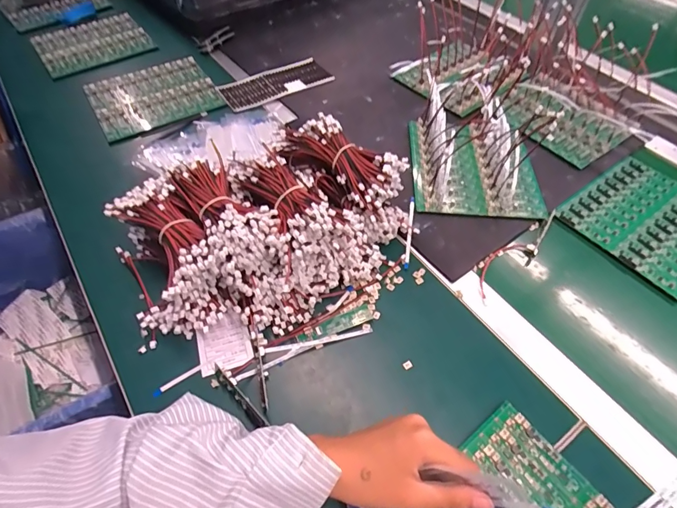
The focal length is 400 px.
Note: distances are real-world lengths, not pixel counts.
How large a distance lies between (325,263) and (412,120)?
315 millimetres

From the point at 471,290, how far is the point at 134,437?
1.208 feet

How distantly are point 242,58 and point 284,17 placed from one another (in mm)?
178

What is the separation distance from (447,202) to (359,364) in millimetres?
251

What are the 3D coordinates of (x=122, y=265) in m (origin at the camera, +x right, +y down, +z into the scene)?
(-0.259, 0.014, 0.478)

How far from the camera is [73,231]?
492 millimetres

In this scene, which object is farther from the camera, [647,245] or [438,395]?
[647,245]

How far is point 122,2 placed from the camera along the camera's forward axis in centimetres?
85.7

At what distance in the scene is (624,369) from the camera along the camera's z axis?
1.330 ft

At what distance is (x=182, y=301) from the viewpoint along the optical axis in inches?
15.69

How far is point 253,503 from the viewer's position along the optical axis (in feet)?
0.98

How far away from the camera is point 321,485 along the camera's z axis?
28.6 cm

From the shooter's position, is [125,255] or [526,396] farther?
[125,255]

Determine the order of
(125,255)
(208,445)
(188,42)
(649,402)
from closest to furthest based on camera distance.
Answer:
(208,445)
(649,402)
(125,255)
(188,42)

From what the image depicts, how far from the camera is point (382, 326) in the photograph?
1.446 feet

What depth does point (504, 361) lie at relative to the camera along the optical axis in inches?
16.30

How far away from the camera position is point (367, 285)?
1.538ft

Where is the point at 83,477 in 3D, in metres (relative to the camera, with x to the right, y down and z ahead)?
(-0.186, 0.163, 0.293)

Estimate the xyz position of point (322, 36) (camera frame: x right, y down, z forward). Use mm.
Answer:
(-32, -435, 798)

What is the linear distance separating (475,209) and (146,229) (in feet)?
1.33

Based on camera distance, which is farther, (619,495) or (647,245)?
(647,245)

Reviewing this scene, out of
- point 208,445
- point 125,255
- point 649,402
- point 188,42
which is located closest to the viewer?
point 208,445

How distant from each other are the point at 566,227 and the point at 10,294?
0.95 m
